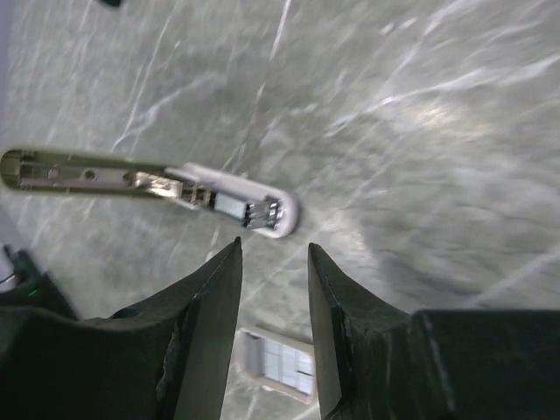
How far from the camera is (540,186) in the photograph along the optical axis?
137 mm

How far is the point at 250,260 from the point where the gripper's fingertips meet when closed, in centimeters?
8.8

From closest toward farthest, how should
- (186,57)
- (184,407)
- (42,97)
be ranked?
(184,407) < (186,57) < (42,97)

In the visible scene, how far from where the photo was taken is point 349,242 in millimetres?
189

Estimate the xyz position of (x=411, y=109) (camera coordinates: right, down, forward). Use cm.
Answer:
(6.1, -4.8, 16.6)

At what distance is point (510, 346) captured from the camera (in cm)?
3.2

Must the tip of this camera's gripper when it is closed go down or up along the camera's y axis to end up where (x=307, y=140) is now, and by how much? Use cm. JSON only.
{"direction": "up", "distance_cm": 5.8}

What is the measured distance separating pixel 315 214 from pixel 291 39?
10.6cm

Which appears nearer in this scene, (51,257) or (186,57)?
(186,57)

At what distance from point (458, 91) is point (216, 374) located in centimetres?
15.0

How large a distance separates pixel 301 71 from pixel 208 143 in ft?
0.294

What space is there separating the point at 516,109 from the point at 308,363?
166 millimetres

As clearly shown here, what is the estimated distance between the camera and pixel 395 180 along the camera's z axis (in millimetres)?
173

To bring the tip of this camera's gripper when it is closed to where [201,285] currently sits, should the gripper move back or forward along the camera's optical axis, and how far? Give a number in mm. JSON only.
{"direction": "back", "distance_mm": 54}

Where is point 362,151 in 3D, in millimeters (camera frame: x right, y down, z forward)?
(40, -30, 182)

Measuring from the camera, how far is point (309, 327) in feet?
0.680

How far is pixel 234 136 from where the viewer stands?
0.781 feet

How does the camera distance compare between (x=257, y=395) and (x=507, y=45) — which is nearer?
(x=507, y=45)

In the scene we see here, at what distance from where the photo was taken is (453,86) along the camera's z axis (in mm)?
155

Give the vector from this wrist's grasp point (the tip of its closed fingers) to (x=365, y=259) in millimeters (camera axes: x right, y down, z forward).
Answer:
(47, 9, 35)

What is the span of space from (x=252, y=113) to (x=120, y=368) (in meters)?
0.197

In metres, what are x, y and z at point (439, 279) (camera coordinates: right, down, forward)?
(0.072, 0.034, 0.162)

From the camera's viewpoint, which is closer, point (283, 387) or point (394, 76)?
point (394, 76)

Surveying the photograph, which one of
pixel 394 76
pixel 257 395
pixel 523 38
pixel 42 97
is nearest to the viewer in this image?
pixel 523 38

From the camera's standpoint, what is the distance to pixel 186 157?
0.270m

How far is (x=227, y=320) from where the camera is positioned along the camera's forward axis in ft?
0.369

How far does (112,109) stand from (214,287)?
306 mm
